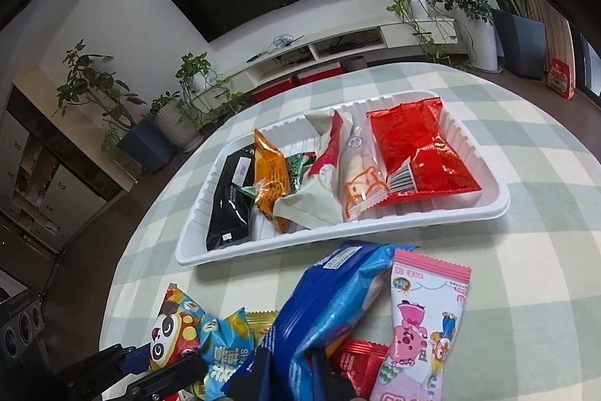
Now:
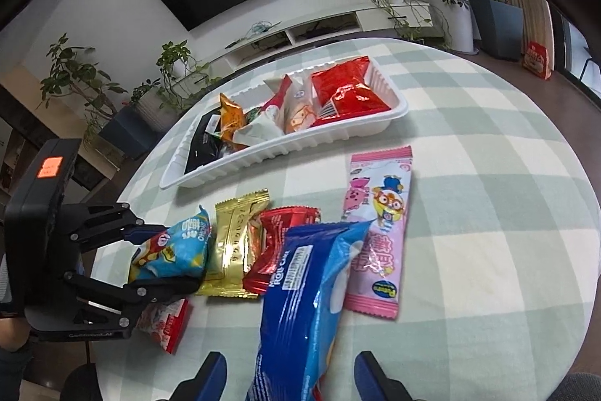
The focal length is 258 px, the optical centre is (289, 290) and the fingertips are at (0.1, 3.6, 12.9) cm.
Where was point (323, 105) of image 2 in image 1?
[393, 170]
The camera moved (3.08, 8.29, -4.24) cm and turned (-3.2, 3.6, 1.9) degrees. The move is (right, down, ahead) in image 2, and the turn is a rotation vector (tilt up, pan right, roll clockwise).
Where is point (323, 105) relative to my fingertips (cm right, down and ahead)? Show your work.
Match in image 1: (393, 170)
Lens distortion: too large to triangulate
Depth by eye ≈ 20.8 cm
Right of the camera ≈ 3.4 cm
Down from the camera ≈ -18.4 cm
Offset = (right, down, depth) − fingertips = (3.4, -18.4, 20.8) − (0.1, 3.6, 12.9) = (3.3, -22.0, 7.9) cm
Between the fingers? no
